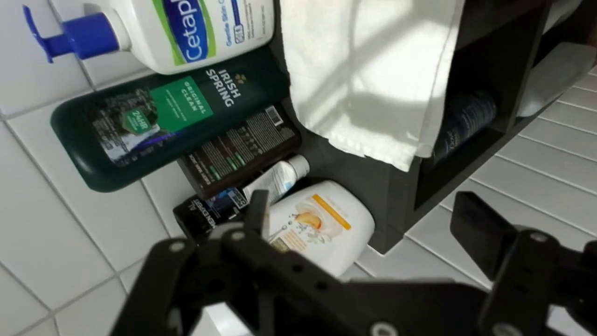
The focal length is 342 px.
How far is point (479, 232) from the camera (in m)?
0.137
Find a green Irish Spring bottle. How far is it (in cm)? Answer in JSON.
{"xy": [163, 120], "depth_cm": 31.6}
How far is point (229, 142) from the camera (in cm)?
38.8
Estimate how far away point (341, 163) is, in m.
0.386
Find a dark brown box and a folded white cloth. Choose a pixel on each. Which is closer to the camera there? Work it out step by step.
Dark brown box: pixel (242, 152), depth ≈ 39.0 cm
Folded white cloth: pixel (363, 75), depth ≈ 28.4 cm
Compare the depths: 28.4 < 39.0
Answer: folded white cloth
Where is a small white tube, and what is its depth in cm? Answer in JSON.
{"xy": [280, 179], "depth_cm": 42.9}
